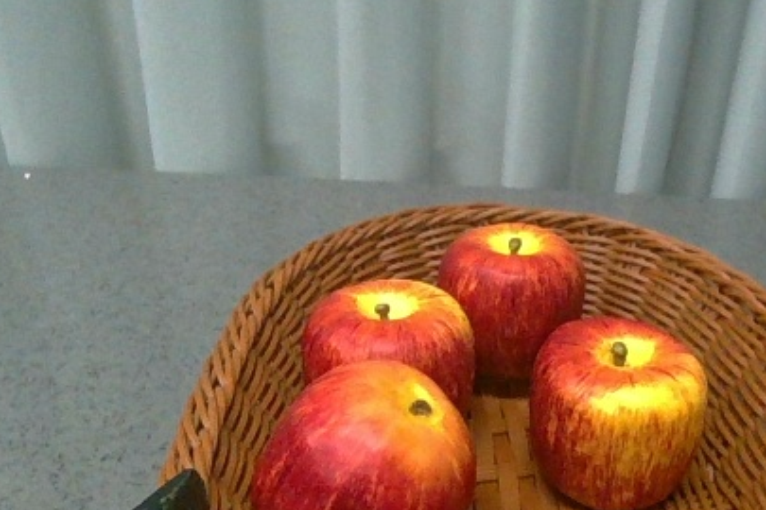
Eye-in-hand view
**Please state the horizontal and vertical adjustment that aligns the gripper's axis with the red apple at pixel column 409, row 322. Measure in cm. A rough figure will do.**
To line the gripper up with the red apple at pixel column 409, row 322 in its own frame, it should move 2 centimetres to the left and 8 centimetres down.

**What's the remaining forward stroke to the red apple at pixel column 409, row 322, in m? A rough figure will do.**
Something like 0.18 metres.

